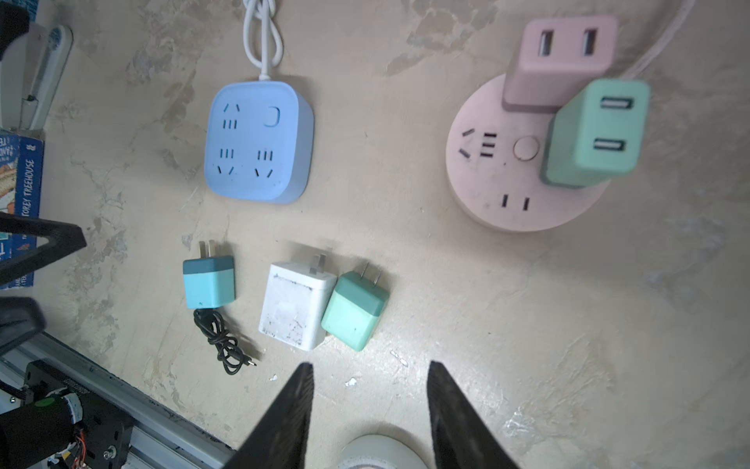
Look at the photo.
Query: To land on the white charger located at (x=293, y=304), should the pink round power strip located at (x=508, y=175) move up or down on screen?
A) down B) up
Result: A)
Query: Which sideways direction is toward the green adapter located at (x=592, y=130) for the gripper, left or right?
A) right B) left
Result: A)
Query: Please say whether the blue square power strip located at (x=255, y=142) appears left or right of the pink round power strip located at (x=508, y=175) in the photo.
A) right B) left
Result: B)
